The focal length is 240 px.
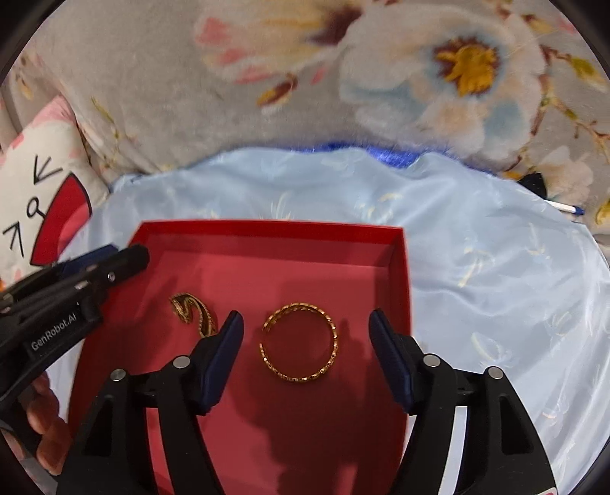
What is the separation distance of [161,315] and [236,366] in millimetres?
92

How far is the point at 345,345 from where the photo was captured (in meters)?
0.158

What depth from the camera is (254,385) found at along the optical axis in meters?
0.148

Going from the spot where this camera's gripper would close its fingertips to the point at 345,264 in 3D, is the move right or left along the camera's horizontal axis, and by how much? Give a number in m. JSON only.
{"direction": "right", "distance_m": 0.031}

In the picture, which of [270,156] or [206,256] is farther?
[270,156]

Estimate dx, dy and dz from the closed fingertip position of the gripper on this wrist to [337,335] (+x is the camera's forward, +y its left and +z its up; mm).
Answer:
(33, -21, -20)

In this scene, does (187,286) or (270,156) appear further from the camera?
(270,156)

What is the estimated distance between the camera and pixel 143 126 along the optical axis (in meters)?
0.249

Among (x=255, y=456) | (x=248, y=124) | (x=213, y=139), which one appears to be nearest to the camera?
(x=255, y=456)

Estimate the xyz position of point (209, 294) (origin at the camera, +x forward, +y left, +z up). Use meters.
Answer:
(0.193, 0.085, -0.034)

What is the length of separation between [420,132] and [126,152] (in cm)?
45.7

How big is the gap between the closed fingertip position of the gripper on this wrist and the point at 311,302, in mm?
50

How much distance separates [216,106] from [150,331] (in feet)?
0.844

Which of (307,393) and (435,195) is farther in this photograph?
(435,195)

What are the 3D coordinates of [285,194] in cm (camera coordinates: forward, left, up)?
(21.6, 2.0, 5.8)

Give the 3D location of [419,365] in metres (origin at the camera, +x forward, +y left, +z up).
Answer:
(0.072, -0.041, -0.040)

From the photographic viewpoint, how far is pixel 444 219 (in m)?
0.175

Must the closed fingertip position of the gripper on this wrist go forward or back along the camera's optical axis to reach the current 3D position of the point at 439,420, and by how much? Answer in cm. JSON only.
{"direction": "back", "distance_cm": 8.3}

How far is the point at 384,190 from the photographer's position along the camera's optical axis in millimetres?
191

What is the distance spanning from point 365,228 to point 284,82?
6.84 inches

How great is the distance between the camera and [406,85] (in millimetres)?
166

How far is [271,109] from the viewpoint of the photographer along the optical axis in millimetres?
227

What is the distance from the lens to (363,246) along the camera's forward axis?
6.81 inches

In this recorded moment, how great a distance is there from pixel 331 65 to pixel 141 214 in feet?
0.970

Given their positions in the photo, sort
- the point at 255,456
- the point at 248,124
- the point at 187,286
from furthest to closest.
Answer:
the point at 248,124 > the point at 187,286 > the point at 255,456

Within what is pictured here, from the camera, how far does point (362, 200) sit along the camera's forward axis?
0.195 metres

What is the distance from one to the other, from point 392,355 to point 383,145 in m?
0.238
